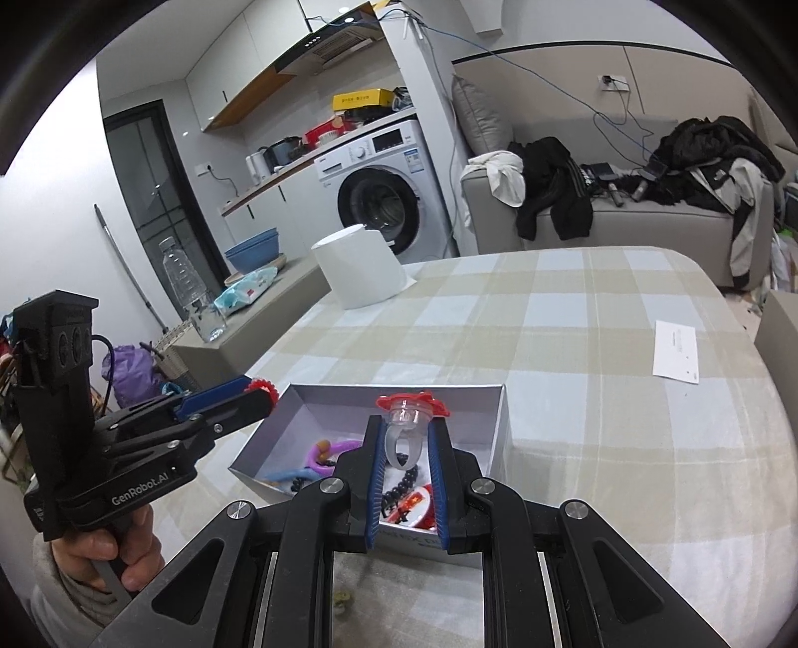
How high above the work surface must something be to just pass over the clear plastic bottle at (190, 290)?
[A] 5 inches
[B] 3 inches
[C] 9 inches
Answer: [C]
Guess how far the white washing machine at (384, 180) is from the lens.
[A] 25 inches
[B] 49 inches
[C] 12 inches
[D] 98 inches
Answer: [B]
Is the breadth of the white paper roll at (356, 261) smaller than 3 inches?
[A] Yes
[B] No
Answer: [B]
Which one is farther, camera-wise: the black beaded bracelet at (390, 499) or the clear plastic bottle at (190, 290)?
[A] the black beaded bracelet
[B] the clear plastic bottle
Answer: [B]
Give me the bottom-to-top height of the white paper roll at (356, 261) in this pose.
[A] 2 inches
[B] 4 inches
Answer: [B]
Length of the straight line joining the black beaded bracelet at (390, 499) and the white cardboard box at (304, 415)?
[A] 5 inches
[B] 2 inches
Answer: [A]
